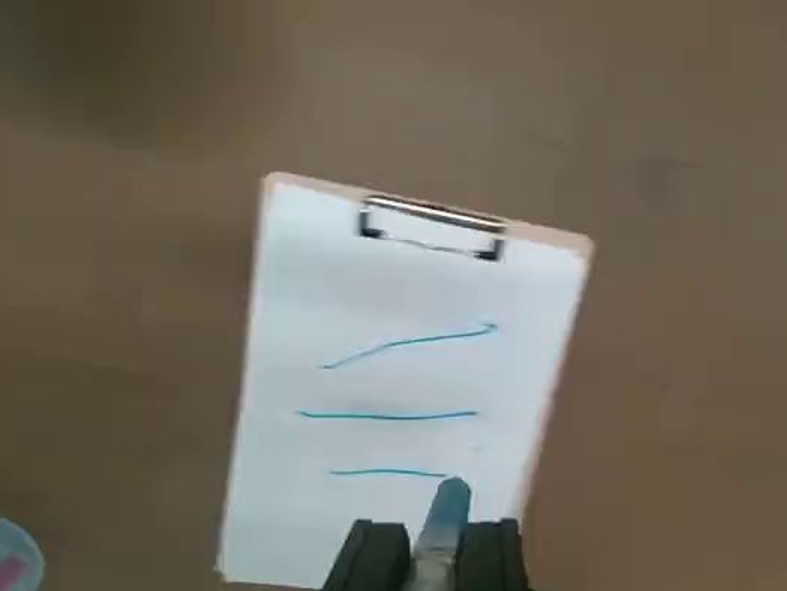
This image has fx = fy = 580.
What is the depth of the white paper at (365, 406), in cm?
42.1
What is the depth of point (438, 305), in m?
0.40
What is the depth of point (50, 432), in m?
0.40
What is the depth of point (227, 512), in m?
0.43
